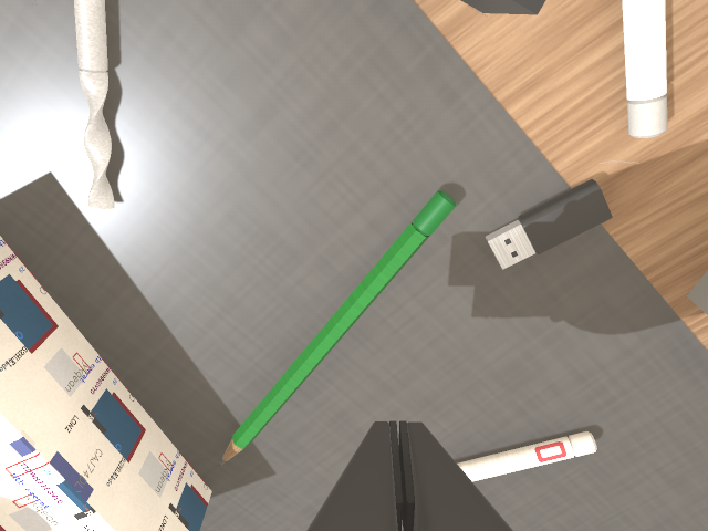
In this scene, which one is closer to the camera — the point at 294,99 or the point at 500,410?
the point at 294,99

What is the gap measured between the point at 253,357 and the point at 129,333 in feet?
0.15

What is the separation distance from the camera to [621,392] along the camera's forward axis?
20.8cm

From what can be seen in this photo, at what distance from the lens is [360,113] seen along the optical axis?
165mm

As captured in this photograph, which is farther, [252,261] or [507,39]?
[252,261]

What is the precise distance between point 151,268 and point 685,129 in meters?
0.18

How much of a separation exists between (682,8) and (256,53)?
121mm

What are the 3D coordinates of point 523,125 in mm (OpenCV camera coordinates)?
(52, -43, 166)

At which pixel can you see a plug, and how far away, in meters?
[550, 224], 0.171 meters

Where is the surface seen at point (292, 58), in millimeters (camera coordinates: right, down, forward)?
(-18, -61, 158)

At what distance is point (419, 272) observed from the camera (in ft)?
0.61

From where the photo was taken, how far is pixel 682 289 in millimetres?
189

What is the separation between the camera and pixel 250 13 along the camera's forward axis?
0.15 metres

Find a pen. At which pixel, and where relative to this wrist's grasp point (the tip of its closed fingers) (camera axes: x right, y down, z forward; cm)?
(529, 456), offset (5.8, 2.7, 6.5)

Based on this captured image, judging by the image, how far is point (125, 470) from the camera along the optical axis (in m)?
0.19

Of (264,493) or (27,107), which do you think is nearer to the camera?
(27,107)

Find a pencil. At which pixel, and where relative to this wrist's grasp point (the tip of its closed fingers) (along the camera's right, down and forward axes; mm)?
(344,318), offset (-15, -30, 39)

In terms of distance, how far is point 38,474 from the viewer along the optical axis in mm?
166

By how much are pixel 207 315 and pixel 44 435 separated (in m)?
0.06

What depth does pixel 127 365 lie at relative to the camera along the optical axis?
207mm
